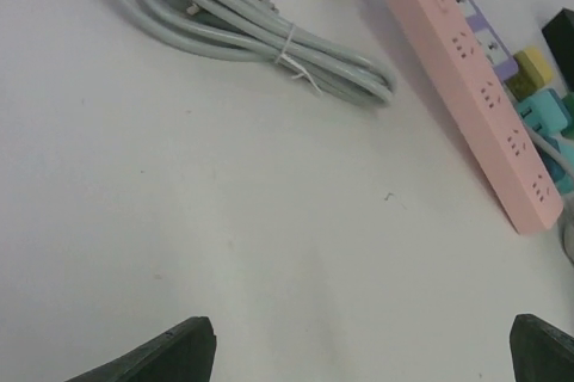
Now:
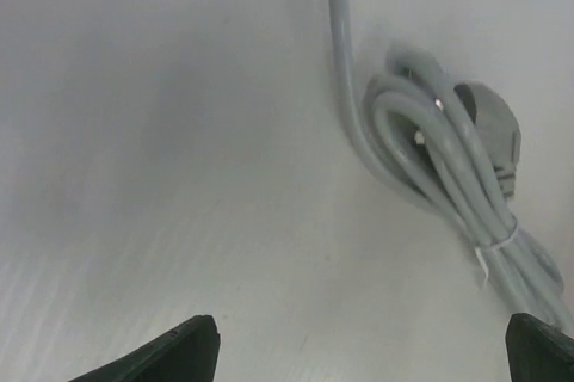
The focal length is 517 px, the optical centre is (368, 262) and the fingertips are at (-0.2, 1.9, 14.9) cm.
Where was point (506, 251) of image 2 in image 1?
[299, 40]
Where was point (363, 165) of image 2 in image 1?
[173, 49]
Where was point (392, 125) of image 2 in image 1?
[166, 4]
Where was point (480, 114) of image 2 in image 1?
out of view
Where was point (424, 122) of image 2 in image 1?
out of view
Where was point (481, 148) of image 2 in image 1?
out of view
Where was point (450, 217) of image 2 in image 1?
[253, 48]
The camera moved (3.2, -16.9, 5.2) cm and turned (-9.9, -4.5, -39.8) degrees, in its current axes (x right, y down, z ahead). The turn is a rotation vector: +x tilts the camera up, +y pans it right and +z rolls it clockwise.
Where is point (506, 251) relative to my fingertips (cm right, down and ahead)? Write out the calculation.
In image 1: (299, 40)
Lens distortion: small
Without the rotation = (299, 40) rotated by (9.9, 4.5, 39.8) degrees = (538, -47)
Disparity in y = -47 - 251 = -298 px
Pixels from centre = -47 - 262 = -309 px
Depth = (focal length * move down - pixels from centre * move ahead) / disparity = (517 * (-16.9) - (-309) * 5.2) / (-298) = (-8737.3 - (-1606.8)) / (-298) = -7130.5 / (-298) = 23.9 cm
Right of the camera = (x - centre x) * depth / focal length = (506 - 368) * 23.9 / 517 = 6.4 cm
Down from the camera = (y - centre y) * depth / focal length = (251 - 262) * 23.9 / 517 = -0.5 cm
From the fingertips = (right, down, depth) - fingertips = (6.4, -0.5, 23.9) - (-0.2, 1.9, 14.9) = (6.6, -2.4, 9.0) cm
Between the fingers? no
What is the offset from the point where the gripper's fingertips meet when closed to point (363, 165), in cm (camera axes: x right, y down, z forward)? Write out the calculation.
In image 1: (173, 49)
Lens distortion: small
Without the rotation = (173, 49) rotated by (9.9, 4.5, 39.8) degrees = (425, -126)
Disparity in y = -126 - 165 = -291 px
Pixels from centre = -126 - 262 = -388 px
Depth = (focal length * move down - pixels from centre * move ahead) / disparity = (517 * (-16.9) - (-388) * 5.2) / (-291) = (-8737.3 - (-2017.6)) / (-291) = -6719.7 / (-291) = 23.1 cm
Right of the camera = (x - centre x) * depth / focal length = (363 - 368) * 23.1 / 517 = -0.2 cm
Down from the camera = (y - centre y) * depth / focal length = (165 - 262) * 23.1 / 517 = -4.3 cm
From the fingertips = (right, down, depth) - fingertips = (-0.2, -4.3, 23.1) - (-0.2, 1.9, 14.9) = (0.0, -6.2, 8.2) cm
Between the fingers? no
